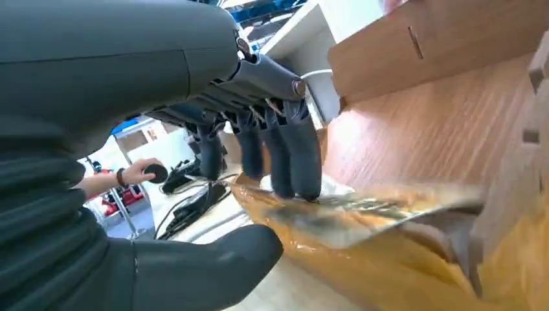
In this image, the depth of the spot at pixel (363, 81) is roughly three hundred two millimetres.
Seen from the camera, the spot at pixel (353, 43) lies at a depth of two hundred eighty millimetres.
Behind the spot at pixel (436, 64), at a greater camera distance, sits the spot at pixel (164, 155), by one thousand two hundred seven millimetres.
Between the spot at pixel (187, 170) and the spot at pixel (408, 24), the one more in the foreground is the spot at pixel (408, 24).
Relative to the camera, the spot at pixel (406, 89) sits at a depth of two hundred seventy millimetres.
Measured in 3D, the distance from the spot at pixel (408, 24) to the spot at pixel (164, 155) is one thousand four hundred seven millimetres.
